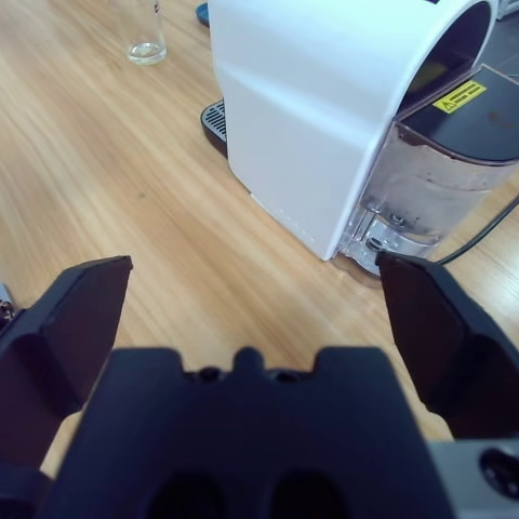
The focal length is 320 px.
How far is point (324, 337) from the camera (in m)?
0.298
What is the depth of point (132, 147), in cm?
42.4
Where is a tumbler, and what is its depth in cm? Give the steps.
Position in the image: (146, 32)
Endpoints: (119, 34), (162, 28)
Size in pixels = √((162 − 119)² + (34 − 28)²) = 43 px
True size ≈ 6.7 cm
Depth = focal length × true size / size in pixels = 320 × 6.7 / 43 = 49.9 cm
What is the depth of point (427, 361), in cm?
8.7
